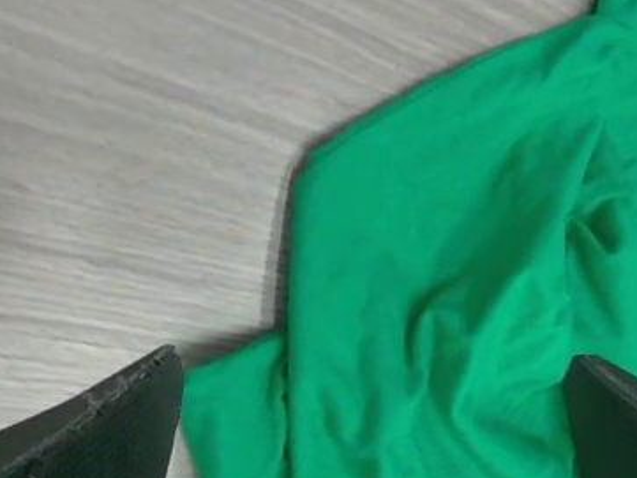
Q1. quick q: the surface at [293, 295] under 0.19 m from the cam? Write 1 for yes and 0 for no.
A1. 0

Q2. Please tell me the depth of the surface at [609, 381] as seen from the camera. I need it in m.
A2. 0.117 m

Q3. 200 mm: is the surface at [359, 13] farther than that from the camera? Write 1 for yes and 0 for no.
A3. 1

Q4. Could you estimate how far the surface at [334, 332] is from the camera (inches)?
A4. 11.3 in

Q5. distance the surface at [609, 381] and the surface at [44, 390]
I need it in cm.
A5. 20.9 cm

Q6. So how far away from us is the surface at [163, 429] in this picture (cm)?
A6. 13.7 cm

